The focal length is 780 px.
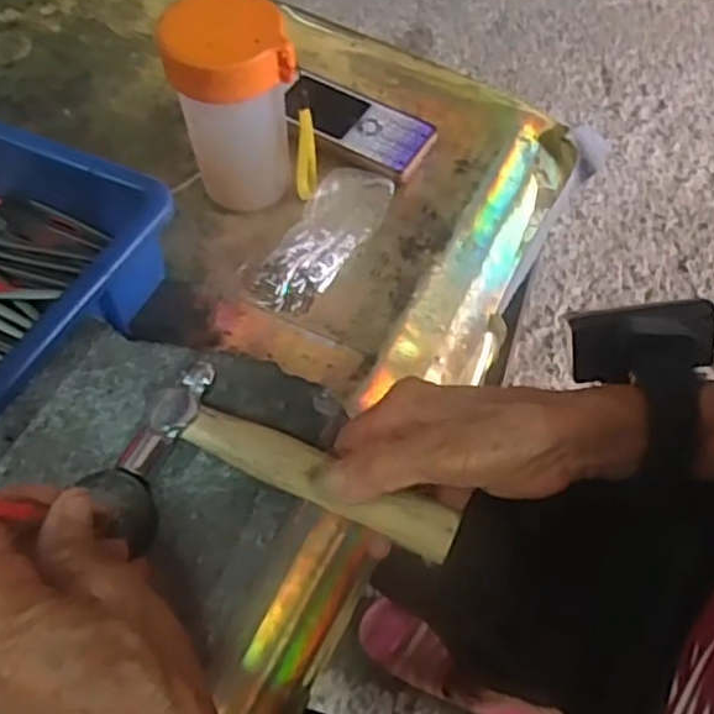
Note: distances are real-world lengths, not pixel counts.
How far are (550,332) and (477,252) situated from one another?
0.638 metres

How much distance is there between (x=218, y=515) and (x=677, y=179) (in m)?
1.114

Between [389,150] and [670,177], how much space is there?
2.879 feet

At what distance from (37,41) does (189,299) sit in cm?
28.6

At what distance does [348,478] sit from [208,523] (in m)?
0.070

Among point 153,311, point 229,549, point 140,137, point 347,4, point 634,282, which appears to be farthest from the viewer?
point 347,4

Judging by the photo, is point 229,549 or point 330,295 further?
point 330,295

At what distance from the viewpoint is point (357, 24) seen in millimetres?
1473

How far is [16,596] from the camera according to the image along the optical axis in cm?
25.9

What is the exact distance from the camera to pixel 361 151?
1.754ft

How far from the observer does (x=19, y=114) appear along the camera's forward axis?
573 millimetres

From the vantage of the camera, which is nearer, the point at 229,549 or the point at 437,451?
the point at 437,451

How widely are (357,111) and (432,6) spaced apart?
105.4cm

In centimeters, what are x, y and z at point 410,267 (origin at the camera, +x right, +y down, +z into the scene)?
(3.5, -5.8, 50.2)

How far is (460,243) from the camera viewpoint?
513 mm

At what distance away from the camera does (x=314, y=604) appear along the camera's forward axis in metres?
0.418

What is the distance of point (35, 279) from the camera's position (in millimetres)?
457

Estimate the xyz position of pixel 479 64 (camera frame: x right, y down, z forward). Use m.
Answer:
(0.226, -0.536, 1.384)

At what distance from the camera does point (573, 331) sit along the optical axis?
0.365 meters

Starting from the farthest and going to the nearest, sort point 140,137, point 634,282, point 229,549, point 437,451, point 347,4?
1. point 347,4
2. point 634,282
3. point 140,137
4. point 229,549
5. point 437,451

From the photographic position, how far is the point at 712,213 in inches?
47.37

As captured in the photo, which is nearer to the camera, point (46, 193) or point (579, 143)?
point (46, 193)

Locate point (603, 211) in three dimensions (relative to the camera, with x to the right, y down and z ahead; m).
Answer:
(0.392, -0.231, 1.210)
